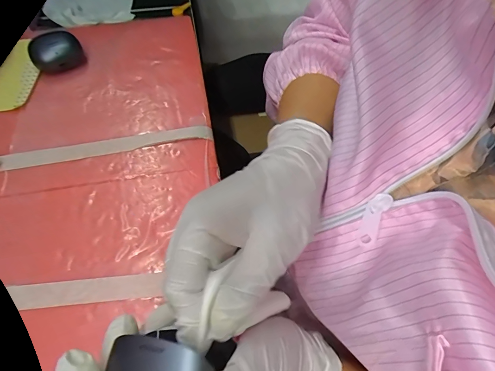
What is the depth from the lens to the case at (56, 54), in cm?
37.6
